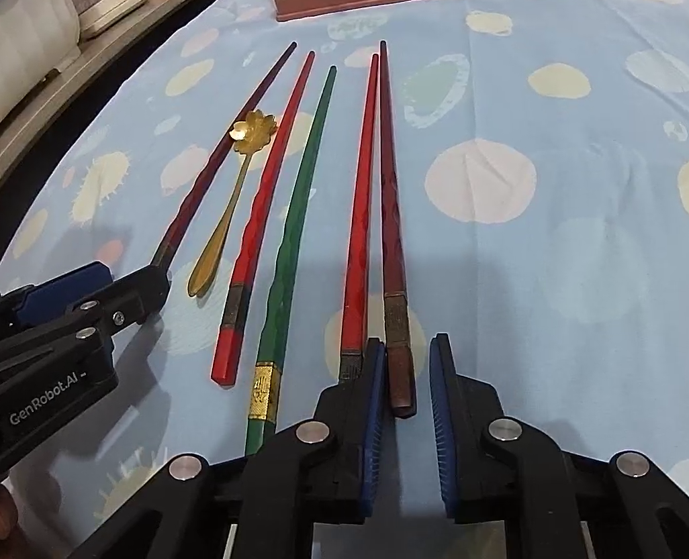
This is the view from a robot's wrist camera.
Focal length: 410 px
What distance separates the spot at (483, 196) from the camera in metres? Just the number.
0.152

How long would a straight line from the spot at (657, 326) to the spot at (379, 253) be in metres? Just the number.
0.101

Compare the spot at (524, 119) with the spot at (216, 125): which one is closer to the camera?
spot at (524, 119)

